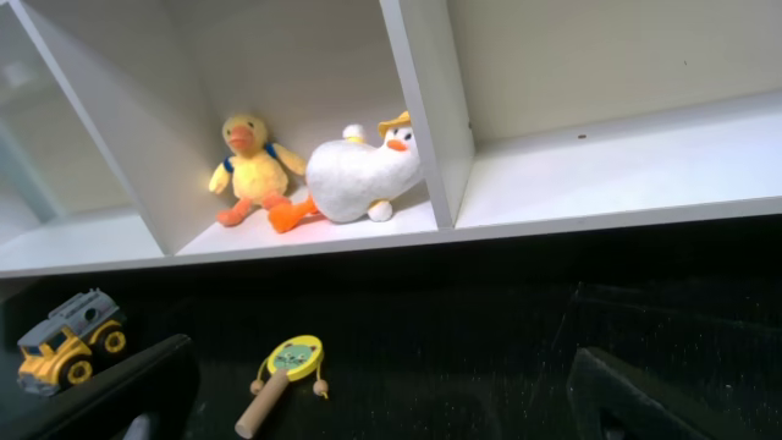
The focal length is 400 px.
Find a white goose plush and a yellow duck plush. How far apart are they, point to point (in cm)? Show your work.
White goose plush: at (359, 175), depth: about 35.0 cm
Yellow duck plush: at (253, 166), depth: about 46.9 cm
Offset across the image: about 13.6 cm
Depth offset = 46.9 - 35.0 = 11.9 cm
Distance = sqrt(offset across the image^2 + depth offset^2) = sqrt(13.6^2 + 11.9^2) = 18.1 cm
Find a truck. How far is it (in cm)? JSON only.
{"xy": [80, 335], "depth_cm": 41.9}
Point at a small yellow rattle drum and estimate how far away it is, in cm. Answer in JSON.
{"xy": [295, 359], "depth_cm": 34.2}
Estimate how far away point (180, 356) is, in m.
0.088
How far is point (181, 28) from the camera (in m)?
0.477
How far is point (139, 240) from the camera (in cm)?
50.8
